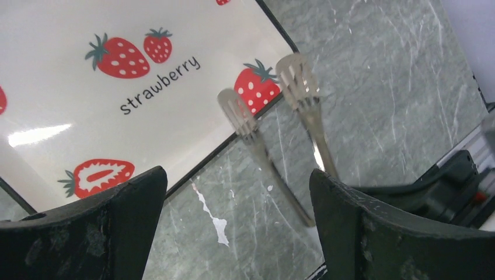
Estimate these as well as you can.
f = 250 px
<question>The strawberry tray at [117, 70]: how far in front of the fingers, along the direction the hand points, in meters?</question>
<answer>It's 0.16 meters.</answer>
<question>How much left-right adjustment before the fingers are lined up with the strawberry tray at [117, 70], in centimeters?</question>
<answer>Maybe 14 centimeters left.</answer>
